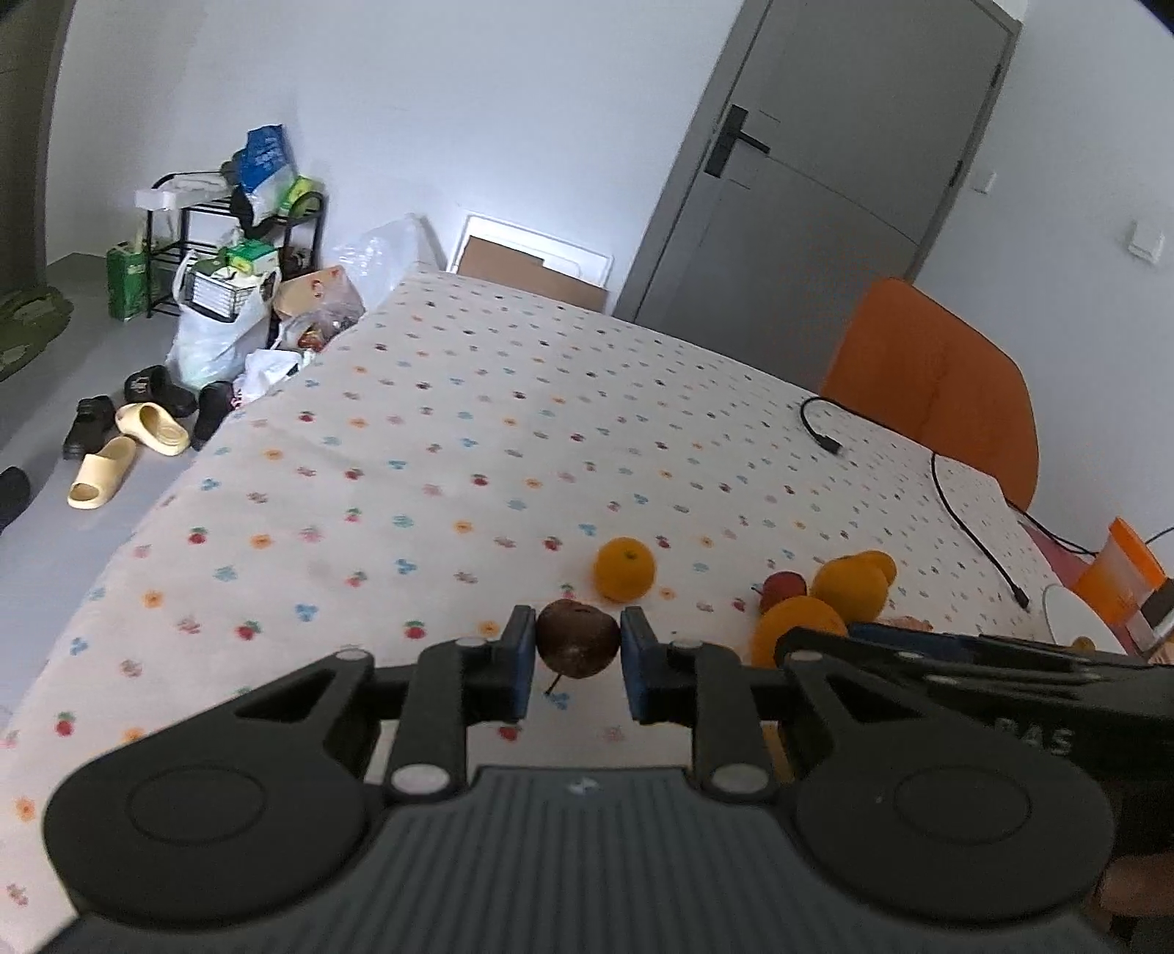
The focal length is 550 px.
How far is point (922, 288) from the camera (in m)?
1.46
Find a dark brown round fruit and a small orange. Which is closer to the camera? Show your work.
Dark brown round fruit: at (576, 638), depth ~ 13.6 cm
Small orange: at (623, 569), depth ~ 20.7 cm
Comparison: 13.6 < 20.7
Answer: dark brown round fruit
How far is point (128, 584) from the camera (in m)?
0.14
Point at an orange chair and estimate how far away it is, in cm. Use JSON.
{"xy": [939, 381], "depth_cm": 71.4}
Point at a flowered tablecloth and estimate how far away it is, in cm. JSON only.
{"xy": [454, 454], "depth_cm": 25.3}
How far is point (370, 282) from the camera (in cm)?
135.8
